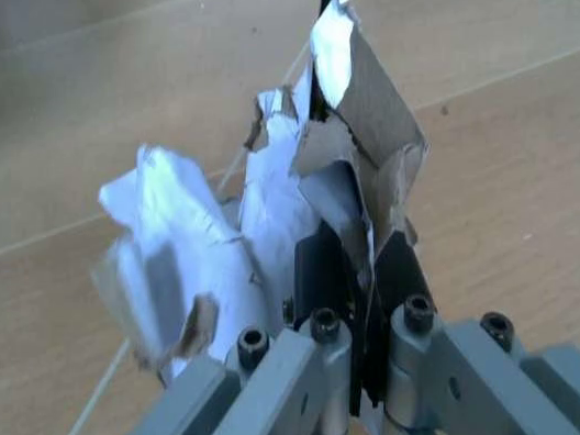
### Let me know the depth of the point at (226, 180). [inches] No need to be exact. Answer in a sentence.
In camera coordinates, the point at (226, 180) has a depth of 8 in.

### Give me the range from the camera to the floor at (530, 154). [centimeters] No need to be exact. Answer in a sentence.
Relative to the camera, the floor at (530, 154) sits at a depth of 18 cm.

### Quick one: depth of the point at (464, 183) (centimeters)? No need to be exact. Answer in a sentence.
The z-distance from the camera to the point at (464, 183) is 18 cm.

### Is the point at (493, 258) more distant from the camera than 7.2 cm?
yes

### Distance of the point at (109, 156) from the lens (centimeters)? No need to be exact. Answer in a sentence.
The camera is separated from the point at (109, 156) by 21 cm.

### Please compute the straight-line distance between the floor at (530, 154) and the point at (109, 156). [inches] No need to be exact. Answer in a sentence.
The distance separating the floor at (530, 154) and the point at (109, 156) is roughly 9 in.

